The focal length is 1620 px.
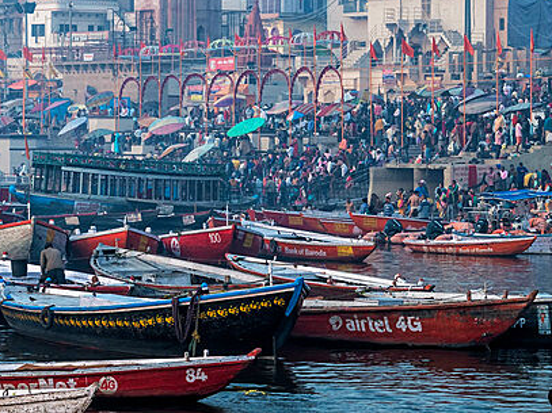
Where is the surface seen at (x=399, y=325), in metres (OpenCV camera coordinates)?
(2.02, 1.95, 26.45)

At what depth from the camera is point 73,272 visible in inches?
1312

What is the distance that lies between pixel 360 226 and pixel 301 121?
64.2 feet

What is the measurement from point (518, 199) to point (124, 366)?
27.6m

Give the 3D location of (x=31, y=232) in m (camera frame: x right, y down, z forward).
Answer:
(-5.89, 0.61, 39.95)

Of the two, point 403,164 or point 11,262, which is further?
point 403,164

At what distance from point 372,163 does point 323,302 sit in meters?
29.4

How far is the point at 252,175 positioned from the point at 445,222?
41.9 ft

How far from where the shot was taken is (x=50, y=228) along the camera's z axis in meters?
40.7

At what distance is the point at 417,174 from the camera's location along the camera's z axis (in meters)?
54.6

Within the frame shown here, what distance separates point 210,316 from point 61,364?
14.9 ft

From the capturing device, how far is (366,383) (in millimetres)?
24057

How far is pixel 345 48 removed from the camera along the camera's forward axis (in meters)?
77.0

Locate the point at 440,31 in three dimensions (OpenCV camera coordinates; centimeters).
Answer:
(797, -852, 7819)

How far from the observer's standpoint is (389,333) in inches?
1046

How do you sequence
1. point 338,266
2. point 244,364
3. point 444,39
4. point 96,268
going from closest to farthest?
1. point 244,364
2. point 96,268
3. point 338,266
4. point 444,39

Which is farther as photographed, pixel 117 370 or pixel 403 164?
pixel 403 164

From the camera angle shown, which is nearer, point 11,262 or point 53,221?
point 11,262

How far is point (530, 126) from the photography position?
53.4m

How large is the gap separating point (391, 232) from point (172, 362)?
83.6 feet

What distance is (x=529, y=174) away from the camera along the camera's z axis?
1933 inches

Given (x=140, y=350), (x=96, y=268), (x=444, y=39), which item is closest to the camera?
(x=140, y=350)

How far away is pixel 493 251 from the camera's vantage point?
138ft
